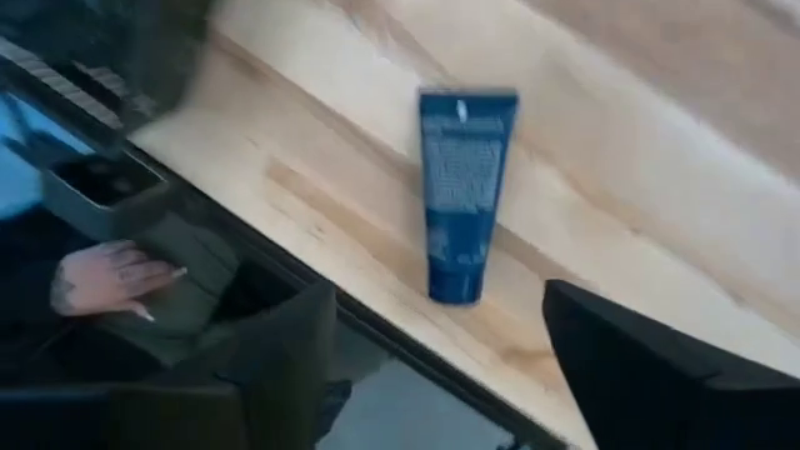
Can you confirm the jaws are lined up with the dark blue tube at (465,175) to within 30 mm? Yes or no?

Yes

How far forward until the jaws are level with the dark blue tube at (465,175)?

Approximately 0.09 m.

